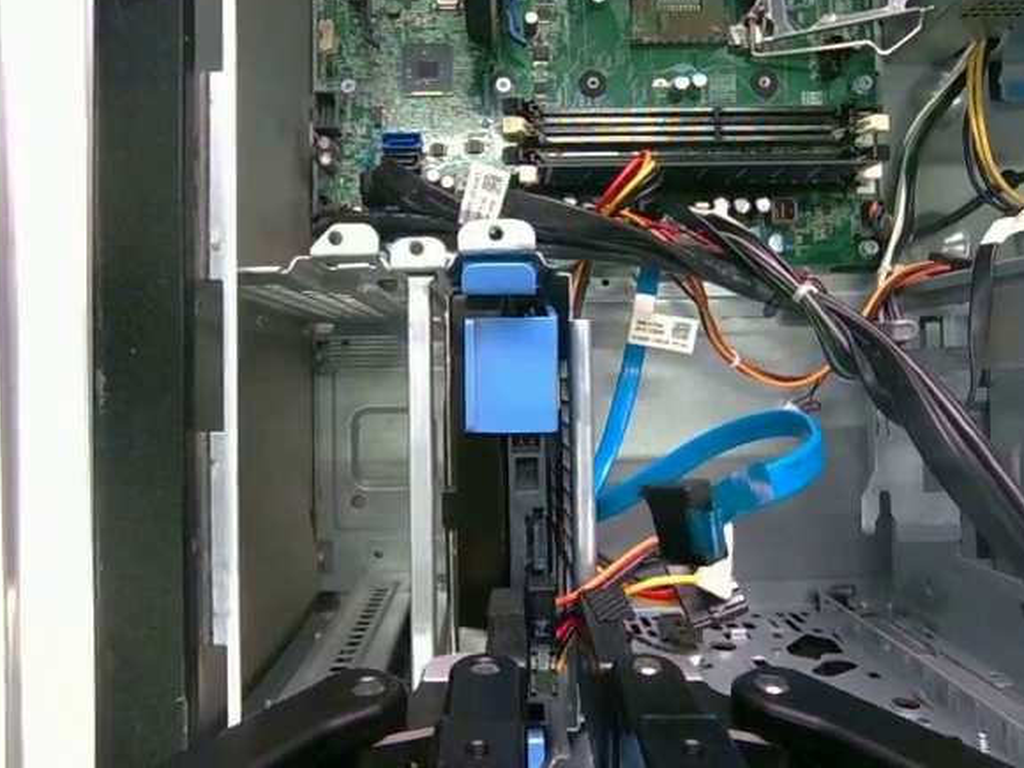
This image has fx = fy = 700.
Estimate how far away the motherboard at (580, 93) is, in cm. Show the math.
True size ≈ 24.3 cm
Opposite edges: (315, 93), (876, 93)
Apparent size = 876 − 315 = 561 px
Depth = focal length × true size ÷ apparent size = 700 × 24.3 ÷ 561 = 30.3 cm
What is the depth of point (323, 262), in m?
0.164
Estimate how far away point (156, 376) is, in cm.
14.0
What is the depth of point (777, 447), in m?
0.317
